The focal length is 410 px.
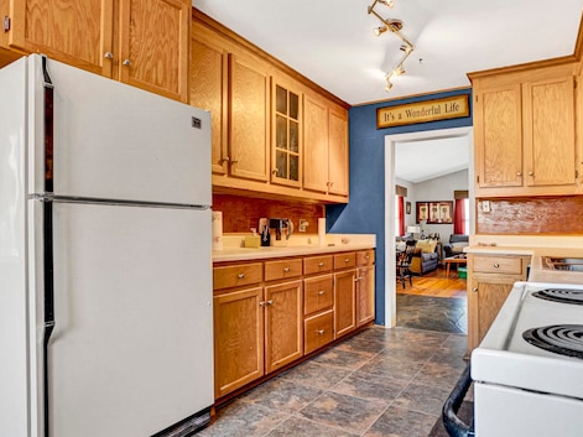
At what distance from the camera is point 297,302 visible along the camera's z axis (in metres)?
2.97

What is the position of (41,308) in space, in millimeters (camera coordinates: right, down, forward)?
(-860, 314, 1468)

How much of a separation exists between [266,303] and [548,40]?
2.65 m

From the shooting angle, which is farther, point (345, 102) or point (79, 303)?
point (345, 102)

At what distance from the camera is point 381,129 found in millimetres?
4115

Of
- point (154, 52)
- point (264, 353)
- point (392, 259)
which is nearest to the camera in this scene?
point (154, 52)

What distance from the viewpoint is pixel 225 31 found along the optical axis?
2.73 metres

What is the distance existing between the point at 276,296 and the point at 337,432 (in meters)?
0.97

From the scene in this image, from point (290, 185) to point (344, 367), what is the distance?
149 cm

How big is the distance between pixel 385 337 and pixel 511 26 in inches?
104

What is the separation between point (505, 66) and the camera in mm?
3200

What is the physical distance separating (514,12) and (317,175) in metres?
1.95

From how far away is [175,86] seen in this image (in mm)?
2134

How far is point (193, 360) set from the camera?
2.00 metres

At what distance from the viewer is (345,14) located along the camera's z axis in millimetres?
2483

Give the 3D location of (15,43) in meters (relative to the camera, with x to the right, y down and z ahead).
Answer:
(-1.00, -0.63, 1.57)

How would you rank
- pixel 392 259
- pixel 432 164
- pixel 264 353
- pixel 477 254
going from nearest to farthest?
pixel 264 353
pixel 477 254
pixel 392 259
pixel 432 164

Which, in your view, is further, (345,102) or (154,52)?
(345,102)

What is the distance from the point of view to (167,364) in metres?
1.87

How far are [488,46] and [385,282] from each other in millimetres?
2293

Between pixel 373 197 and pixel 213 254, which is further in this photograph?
pixel 373 197

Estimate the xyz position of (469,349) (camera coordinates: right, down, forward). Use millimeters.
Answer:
(1419, 1044, 3132)

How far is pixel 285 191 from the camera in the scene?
131 inches
